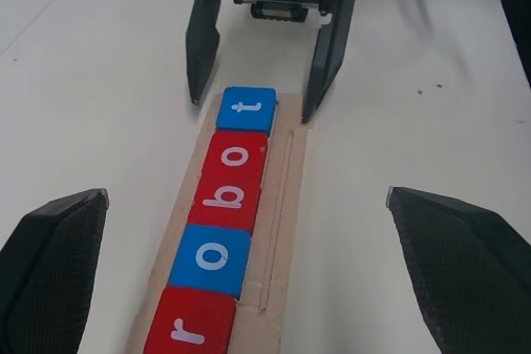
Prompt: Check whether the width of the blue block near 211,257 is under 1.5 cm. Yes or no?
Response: no

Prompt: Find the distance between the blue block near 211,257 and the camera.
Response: 18.0 cm

